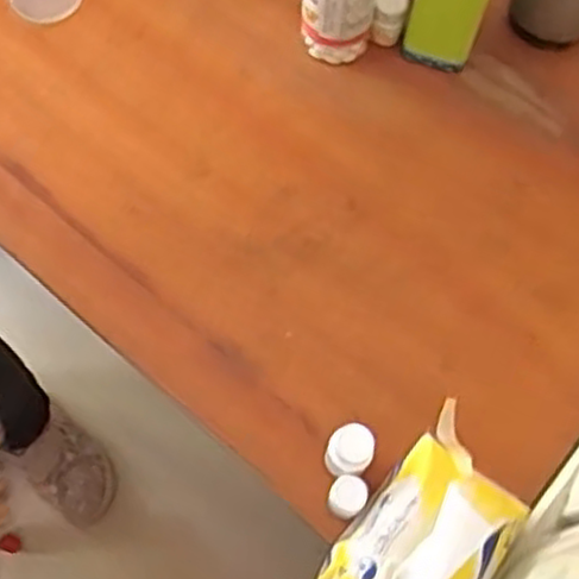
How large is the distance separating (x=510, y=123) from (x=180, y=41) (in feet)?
1.058

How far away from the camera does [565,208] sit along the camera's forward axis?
0.743 meters

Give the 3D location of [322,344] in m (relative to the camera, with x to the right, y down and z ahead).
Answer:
(0.027, 0.045, 0.710)

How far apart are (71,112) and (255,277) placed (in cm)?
22.8

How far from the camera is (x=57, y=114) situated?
0.752 m

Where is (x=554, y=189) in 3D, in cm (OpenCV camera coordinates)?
(23.1, -8.8, 74.8)

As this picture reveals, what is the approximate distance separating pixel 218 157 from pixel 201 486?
0.857 m

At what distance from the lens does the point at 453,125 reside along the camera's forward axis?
76.9 centimetres

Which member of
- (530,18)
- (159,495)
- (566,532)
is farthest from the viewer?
(159,495)

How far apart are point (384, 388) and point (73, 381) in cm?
56.1

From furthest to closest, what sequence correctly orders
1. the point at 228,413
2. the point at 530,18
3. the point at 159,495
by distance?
the point at 159,495, the point at 530,18, the point at 228,413

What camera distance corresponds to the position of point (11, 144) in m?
0.745

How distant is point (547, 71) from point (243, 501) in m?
0.908

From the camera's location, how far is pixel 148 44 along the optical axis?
80.6 cm

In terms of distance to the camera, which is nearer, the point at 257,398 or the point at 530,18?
the point at 257,398

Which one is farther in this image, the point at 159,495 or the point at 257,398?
the point at 159,495

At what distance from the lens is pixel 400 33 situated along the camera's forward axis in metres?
0.790

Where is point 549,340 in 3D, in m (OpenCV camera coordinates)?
(0.212, 0.041, 0.704)

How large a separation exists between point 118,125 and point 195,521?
0.868 meters

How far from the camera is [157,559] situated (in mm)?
1424

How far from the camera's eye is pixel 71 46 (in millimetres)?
812

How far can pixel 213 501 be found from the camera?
147.2 cm
